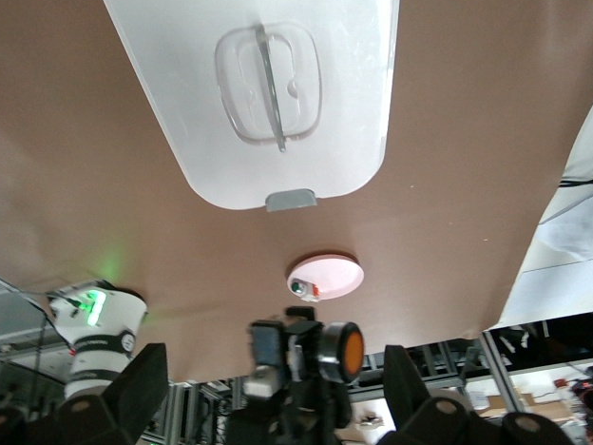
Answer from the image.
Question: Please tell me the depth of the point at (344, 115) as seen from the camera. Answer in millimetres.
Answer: about 382 millimeters

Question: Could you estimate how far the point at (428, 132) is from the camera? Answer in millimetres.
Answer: about 598 millimeters

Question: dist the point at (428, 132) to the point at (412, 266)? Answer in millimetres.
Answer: about 413 millimeters

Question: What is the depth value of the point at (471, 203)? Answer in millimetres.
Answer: about 747 millimeters

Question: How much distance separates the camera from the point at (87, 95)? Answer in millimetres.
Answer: about 501 millimeters

